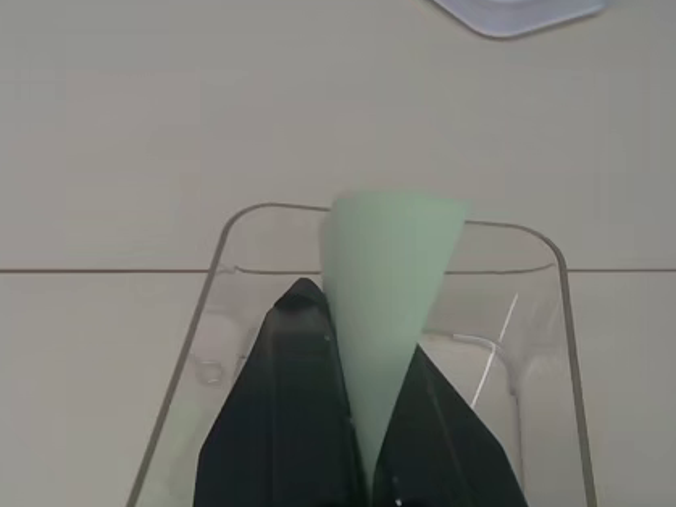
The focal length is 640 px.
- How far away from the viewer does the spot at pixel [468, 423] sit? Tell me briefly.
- 6.9 cm or so.
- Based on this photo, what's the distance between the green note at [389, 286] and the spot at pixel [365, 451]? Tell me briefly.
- 2.1 cm or so.
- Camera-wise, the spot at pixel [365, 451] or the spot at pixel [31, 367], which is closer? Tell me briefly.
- The spot at pixel [365, 451] sits closer.
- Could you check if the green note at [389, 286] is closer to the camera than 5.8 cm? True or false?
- False.
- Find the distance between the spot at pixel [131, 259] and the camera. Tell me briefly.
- Roughly 25.4 cm from the viewpoint.
